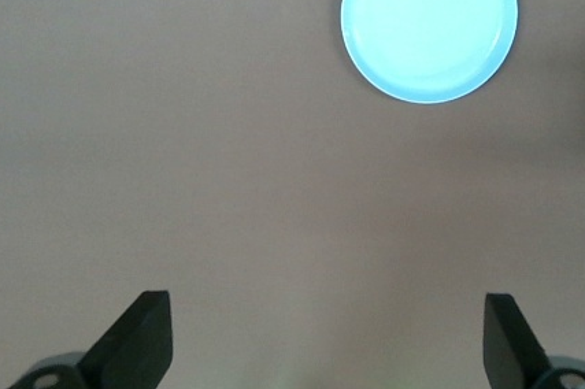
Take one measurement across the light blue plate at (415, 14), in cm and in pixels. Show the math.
Real size ≈ 18.6 cm
Edge pixels: (341, 14), (517, 14)
Size in the image = 517 - 341 = 176 px
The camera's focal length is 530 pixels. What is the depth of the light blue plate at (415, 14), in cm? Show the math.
Depth = focal length × real size / size in the image = 530 × 18.6 / 176 = 56.0 cm
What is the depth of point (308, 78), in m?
0.604
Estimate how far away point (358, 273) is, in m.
0.659
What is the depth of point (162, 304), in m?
0.145
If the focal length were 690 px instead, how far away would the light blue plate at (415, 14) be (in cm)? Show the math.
Depth = focal length × real size / size in the image = 690 × 18.6 / 176 = 72.9 cm
